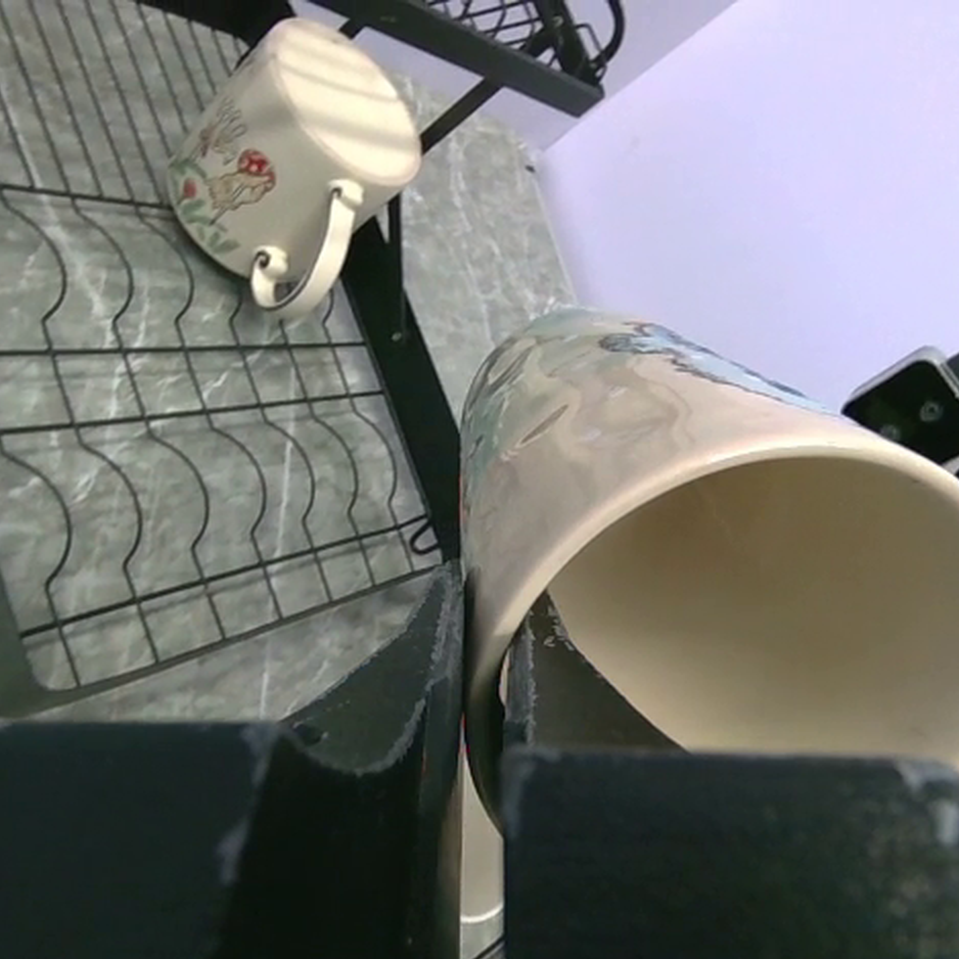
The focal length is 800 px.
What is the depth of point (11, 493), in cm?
36.7
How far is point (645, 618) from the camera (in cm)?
19.5
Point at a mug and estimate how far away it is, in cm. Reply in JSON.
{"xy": [305, 142], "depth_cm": 40.9}
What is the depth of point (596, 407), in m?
0.137
